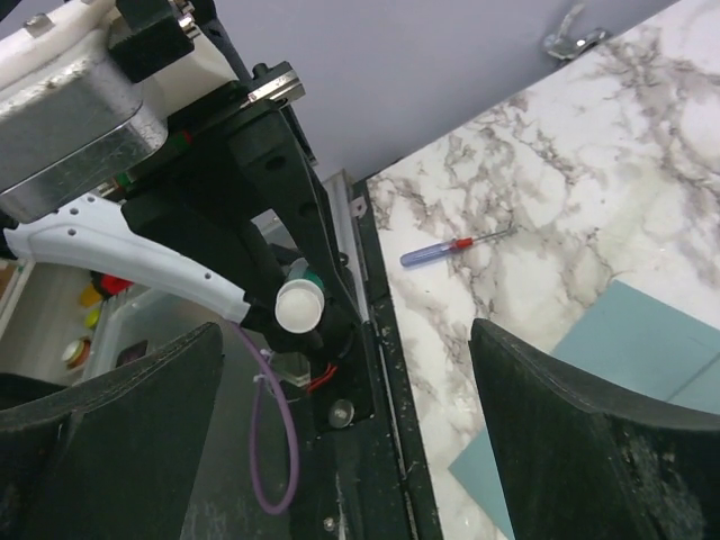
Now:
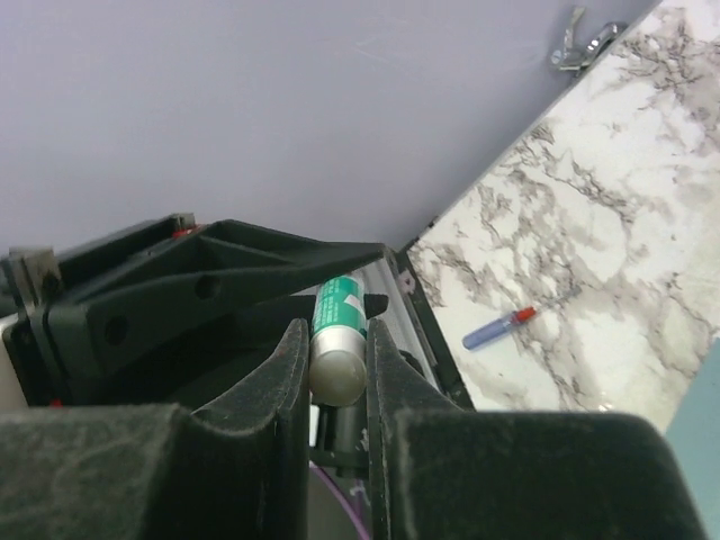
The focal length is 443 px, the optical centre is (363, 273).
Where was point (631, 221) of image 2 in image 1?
[573, 183]
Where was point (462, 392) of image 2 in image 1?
[387, 304]
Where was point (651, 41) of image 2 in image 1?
[629, 48]
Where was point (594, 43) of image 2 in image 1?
[581, 42]
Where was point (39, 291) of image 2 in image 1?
moved
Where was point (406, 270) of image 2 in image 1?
[361, 196]
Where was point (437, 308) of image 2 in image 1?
[382, 231]
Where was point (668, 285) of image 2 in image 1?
[589, 236]
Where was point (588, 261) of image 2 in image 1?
[529, 210]
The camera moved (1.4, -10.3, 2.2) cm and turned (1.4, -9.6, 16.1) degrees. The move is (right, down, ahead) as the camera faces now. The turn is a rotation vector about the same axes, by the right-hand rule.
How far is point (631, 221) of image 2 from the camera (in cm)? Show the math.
Same point in image 1: (573, 183)
Lens distortion: small
With the camera's turn undone = (573, 183) rotated by (-1.4, 9.6, -16.1) degrees = (634, 116)
Parallax in y = 116 - 221 = -105 px
Pixels from centre = 116 - 273 = -157 px
Depth = (focal length * move down - pixels from centre * move ahead) / parallax = (443 * (-10.3) - (-157) * 2.2) / (-105) = (-4562.9 - (-345.4)) / (-105) = -4217.5 / (-105) = 40.2 cm
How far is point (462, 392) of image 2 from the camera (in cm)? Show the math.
Same point in image 1: (387, 304)
Lens distortion: small
With the camera's turn undone = (387, 304) rotated by (-1.4, 9.6, -16.1) degrees = (471, 297)
Parallax in y = 297 - 392 = -95 px
Pixels from centre = 297 - 273 = 24 px
Depth = (focal length * move down - pixels from centre * move ahead) / parallax = (443 * (-10.3) - 24 * 2.2) / (-95) = (-4562.9 - 52.8) / (-95) = -4615.7 / (-95) = 48.6 cm
